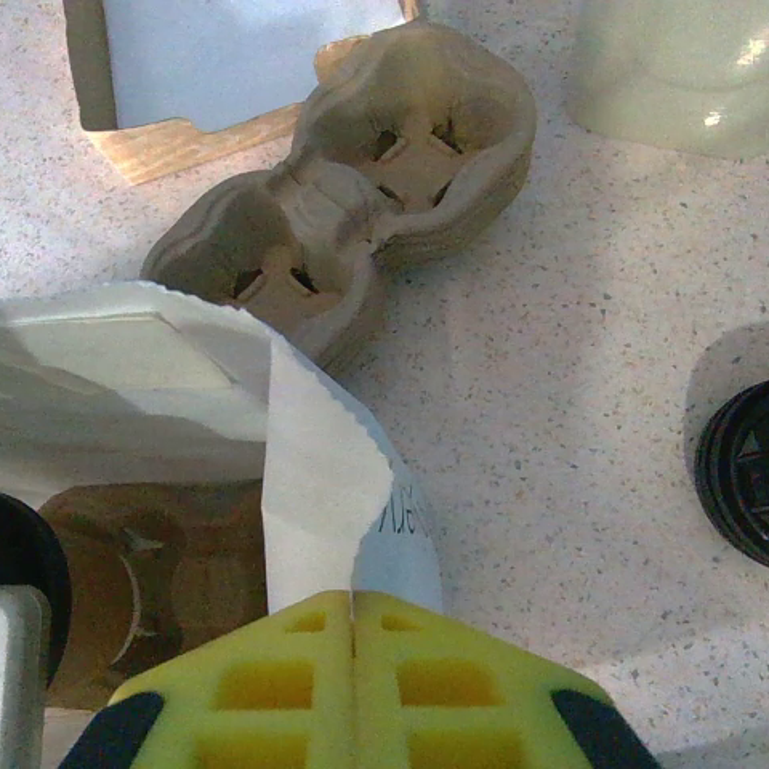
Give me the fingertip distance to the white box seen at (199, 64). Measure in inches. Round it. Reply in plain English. Straight-line range from the fingertips to the white box seen at (199, 64): 17 inches.
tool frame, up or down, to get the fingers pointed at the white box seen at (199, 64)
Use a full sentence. For pointing at the white box seen at (199, 64), the required vertical shift in the end effector's frame is up.
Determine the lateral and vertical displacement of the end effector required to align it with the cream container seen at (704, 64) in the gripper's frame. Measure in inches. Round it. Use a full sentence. The alignment correction needed for the cream container seen at (704, 64) in the end effector's frame is 7 inches right and 3 inches up.
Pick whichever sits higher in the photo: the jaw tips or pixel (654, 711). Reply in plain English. The jaw tips are higher in the photo.
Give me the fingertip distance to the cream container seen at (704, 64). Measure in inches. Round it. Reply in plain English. Straight-line range from the fingertips to the cream container seen at (704, 64): 13 inches.
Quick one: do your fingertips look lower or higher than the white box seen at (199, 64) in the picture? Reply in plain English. The fingertips are lower in the picture.
